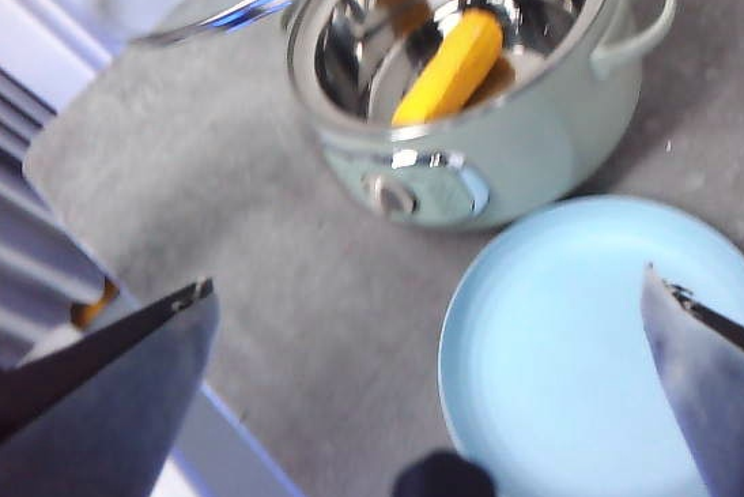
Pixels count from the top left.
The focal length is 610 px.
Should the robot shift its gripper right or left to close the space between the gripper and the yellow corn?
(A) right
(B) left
(A)

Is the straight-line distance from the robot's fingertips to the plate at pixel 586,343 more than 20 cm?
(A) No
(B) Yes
(B)

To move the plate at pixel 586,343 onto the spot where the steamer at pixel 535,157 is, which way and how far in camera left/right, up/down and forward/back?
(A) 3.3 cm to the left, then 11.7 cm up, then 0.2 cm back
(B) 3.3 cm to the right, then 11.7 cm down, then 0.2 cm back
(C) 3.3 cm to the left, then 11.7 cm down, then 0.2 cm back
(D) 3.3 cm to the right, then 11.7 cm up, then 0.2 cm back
(A)

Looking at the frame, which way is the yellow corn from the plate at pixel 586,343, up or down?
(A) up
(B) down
(A)

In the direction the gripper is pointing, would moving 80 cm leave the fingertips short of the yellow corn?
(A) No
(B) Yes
(A)

